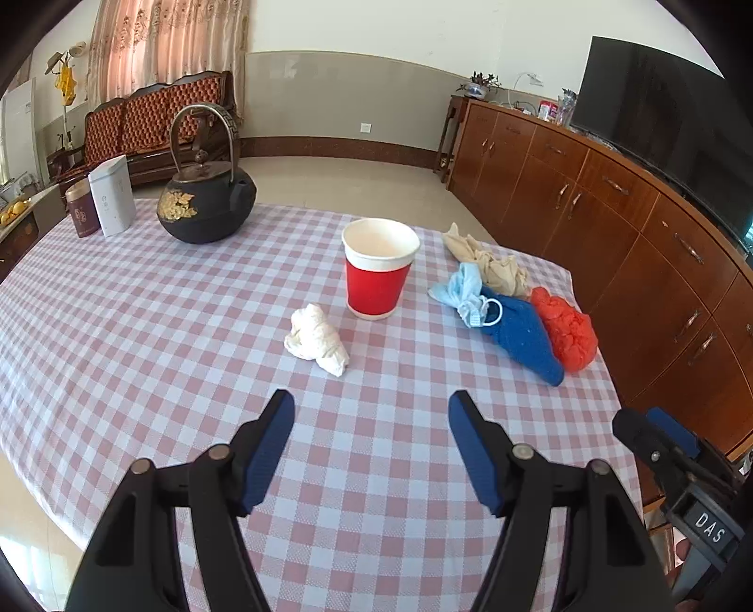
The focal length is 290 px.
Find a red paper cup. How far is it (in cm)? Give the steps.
Location: (380, 247)
Opposite edges: (379, 218), (387, 315)
Span in the image = √((387 − 379)² + (315 − 218)²) = 97 px
Real span ≈ 9.4 cm
Depth = focal length × real span ÷ span in the image = 290 × 9.4 ÷ 97 = 28.1 cm
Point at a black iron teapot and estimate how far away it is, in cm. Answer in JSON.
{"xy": [205, 203], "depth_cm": 28.5}
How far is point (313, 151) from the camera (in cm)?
212.8
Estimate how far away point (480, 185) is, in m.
1.552
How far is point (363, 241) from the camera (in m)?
0.252
